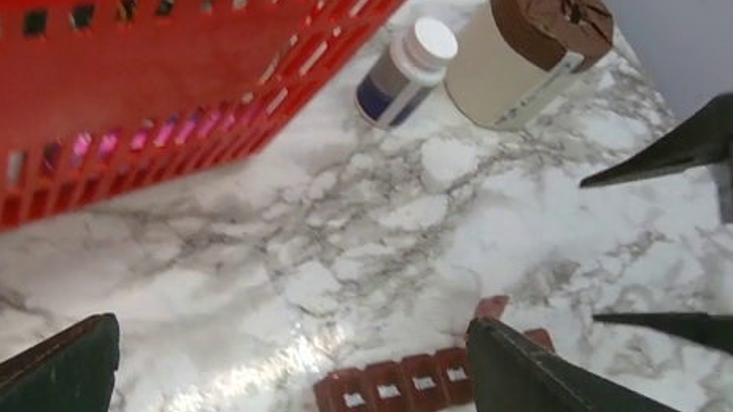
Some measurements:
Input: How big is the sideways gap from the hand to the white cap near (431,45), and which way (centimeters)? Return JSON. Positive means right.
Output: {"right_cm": 9.1}
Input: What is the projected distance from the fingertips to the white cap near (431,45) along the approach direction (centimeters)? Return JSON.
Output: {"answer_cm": 32.9}
